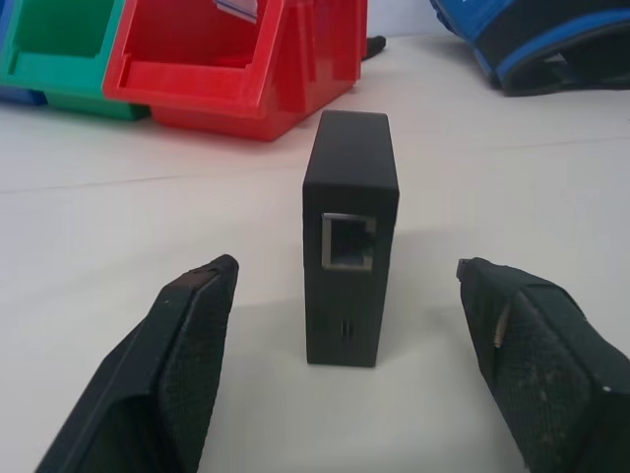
Operator: What's the spatial distance between point (176, 363) and the small black box at (350, 236)?
Robot: About 0.042 m
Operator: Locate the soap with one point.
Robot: The camera can't see the soap from here.
Operator: how far away is point (290, 338) from the camera in this shot
Robot: About 0.120 m
